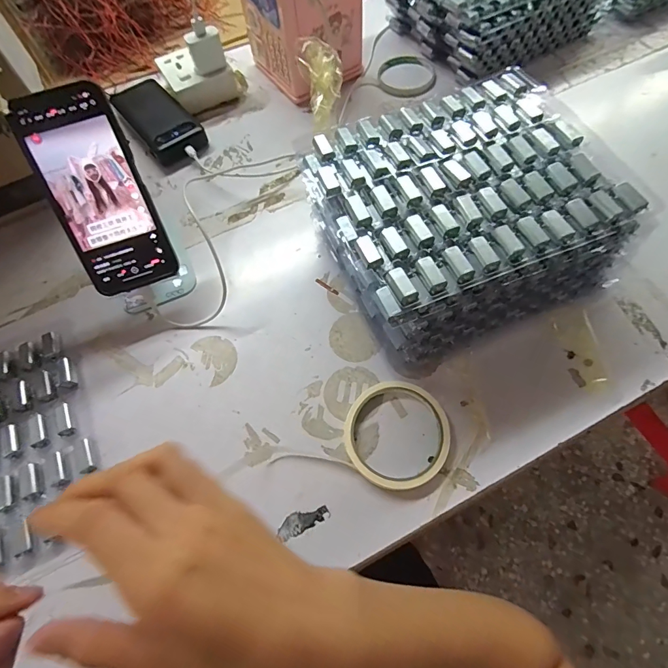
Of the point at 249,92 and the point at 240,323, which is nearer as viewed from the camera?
the point at 240,323

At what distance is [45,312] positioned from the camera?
42.1cm

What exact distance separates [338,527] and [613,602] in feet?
3.121

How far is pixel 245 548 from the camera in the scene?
0.568 ft

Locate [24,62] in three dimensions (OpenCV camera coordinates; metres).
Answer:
(-0.327, -0.287, 0.410)

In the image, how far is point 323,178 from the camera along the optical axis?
354mm

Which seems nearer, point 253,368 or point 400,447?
point 400,447

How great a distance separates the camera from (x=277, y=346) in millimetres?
396

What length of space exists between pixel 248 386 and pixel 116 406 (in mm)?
127

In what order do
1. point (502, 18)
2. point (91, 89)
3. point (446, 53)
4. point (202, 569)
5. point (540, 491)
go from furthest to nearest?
point (540, 491) > point (446, 53) > point (502, 18) > point (91, 89) > point (202, 569)

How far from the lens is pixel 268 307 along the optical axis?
41.4 cm

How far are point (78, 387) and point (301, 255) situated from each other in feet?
0.871

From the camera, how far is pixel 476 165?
1.149ft

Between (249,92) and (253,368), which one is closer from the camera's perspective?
(253,368)

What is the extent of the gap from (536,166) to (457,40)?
0.957 feet

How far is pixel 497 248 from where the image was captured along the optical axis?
1.021ft

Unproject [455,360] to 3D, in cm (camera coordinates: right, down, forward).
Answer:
(11.7, 2.5, 37.3)

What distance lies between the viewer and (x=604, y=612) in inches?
34.29

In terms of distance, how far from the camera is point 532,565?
0.919 m

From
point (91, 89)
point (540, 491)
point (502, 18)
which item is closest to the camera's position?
point (91, 89)

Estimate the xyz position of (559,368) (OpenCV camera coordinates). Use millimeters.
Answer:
(213, 33, 368)

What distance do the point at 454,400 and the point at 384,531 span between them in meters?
0.130

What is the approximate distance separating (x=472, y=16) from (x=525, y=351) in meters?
0.420
